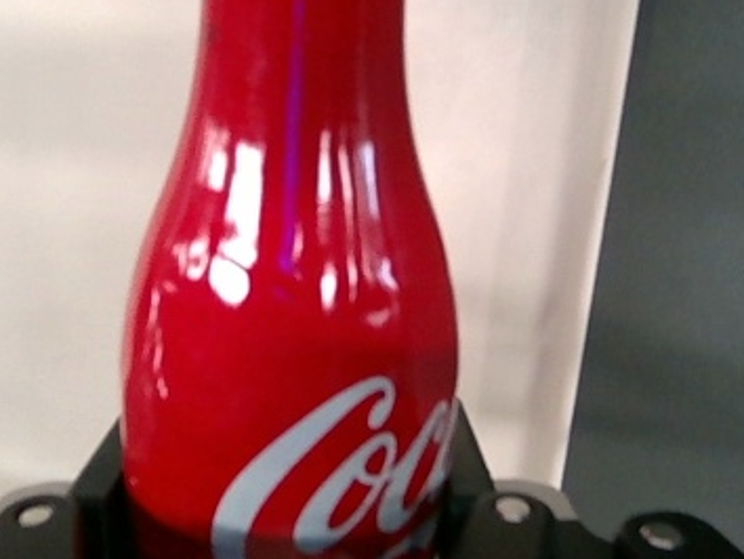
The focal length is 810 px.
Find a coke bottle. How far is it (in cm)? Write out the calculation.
Location: (295, 265)
Opposite edges: (154, 219), (436, 219)
Span in the image = 436 - 154 = 282 px
Actual span ≈ 3.9 cm
Depth = focal length · actual span / span in the image = 810 · 3.9 / 282 = 11.2 cm
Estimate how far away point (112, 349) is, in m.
0.251
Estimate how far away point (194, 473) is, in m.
0.108
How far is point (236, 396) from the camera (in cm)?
10.5
